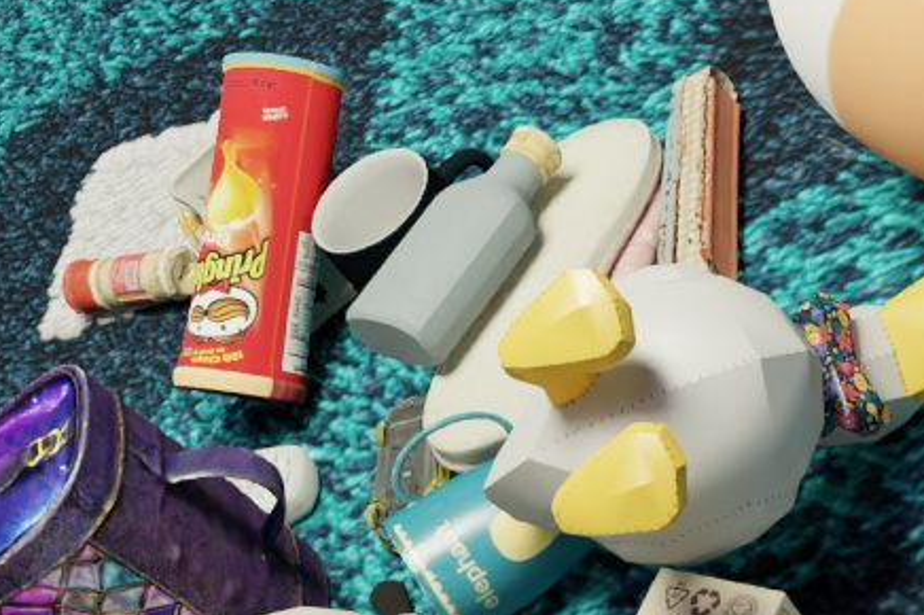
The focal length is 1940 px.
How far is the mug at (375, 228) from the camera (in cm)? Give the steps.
Endpoints: (345, 280), (481, 150)
Real size ≈ 12.0 cm
Apparent size = √((481 − 345)² + (280 − 150)²) = 188 px
Depth = focal length × real size ÷ apparent size = 1940 × 12.0 ÷ 188 = 123.8 cm
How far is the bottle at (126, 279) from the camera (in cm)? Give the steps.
Endpoints: (61, 289), (191, 272)
Real size ≈ 9.6 cm
Apparent size = √((191 − 61)² + (289 − 272)²) = 131 px
Depth = focal length × real size ÷ apparent size = 1940 × 9.6 ÷ 131 = 142.2 cm
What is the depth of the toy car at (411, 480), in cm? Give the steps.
Endpoints: (419, 395), (386, 548)
Real size ≈ 9.4 cm
Apparent size = √((419 − 386)² + (548 − 395)²) = 157 px
Depth = focal length × real size ÷ apparent size = 1940 × 9.4 ÷ 157 = 116.2 cm
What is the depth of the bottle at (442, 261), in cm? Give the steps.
Endpoints: (547, 134), (378, 354)
Real size ≈ 16.5 cm
Apparent size = √((547 − 378)² + (354 − 134)²) = 277 px
Depth = focal length × real size ÷ apparent size = 1940 × 16.5 ÷ 277 = 115.6 cm
